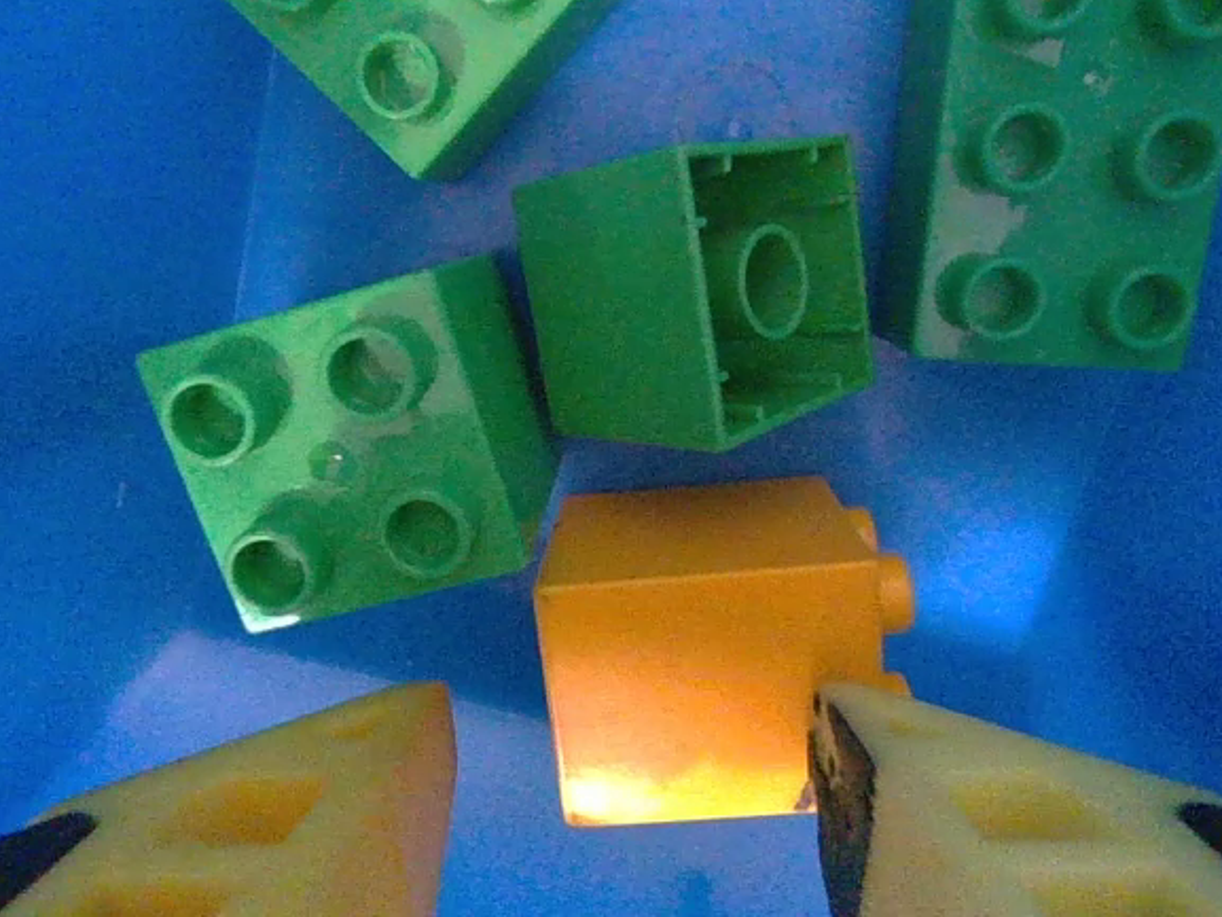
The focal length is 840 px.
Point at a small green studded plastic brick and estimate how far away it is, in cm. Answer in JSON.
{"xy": [356, 435], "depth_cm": 8.3}
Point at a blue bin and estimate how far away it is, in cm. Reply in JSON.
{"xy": [157, 187], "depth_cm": 10.7}
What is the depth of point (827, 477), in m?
0.127
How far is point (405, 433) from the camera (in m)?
0.082
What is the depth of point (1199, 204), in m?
0.094
